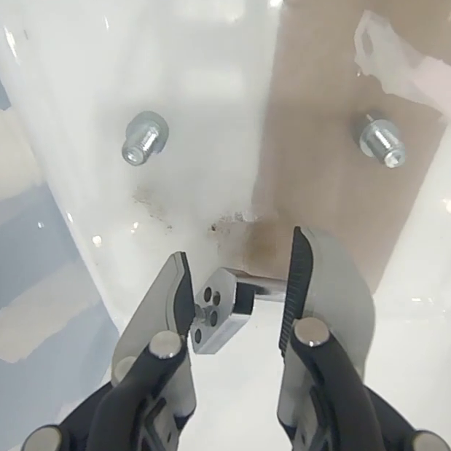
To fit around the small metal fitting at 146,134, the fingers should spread 0.7 inches.
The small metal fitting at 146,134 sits 4.3 inches from the camera.
